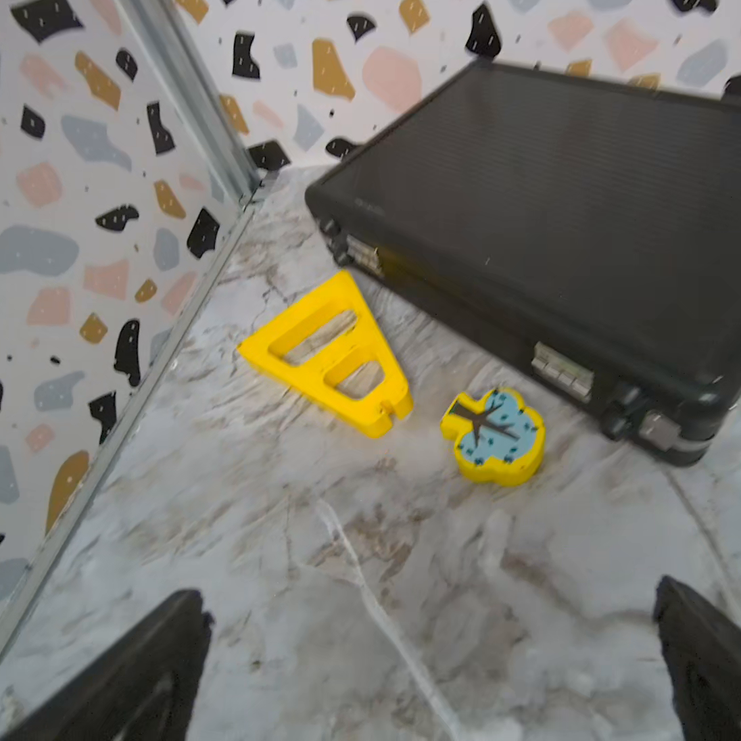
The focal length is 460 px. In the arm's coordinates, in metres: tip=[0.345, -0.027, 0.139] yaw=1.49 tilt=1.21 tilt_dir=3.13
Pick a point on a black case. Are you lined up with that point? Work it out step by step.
Black case: at (612, 226)
Spot straight below the gripper: (485, 697)
Offset right in the image ≈ 0.090 m
Offset up in the image ≈ 0.185 m
Image right, in the arm's axes = (cos(yaw), sin(yaw)) = (cos(1.49), sin(1.49)) = (0.081, 0.997)
Image up, in the arm's axes = (-sin(yaw), cos(yaw)) = (-0.997, 0.081)
Move = offset right × image right + offset up × image up = 0.090 × (0.081, 0.997) + 0.185 × (-0.997, 0.081) = (-0.177, 0.105) m
Target = tip + move = (0.345, -0.027) + (-0.177, 0.105) = (0.168, 0.078) m
Distance to move = √((-0.177)² + 0.105²) = 0.206 m
Lined up (within 0.02 m)? 0.206 ≥ 0.02, so no
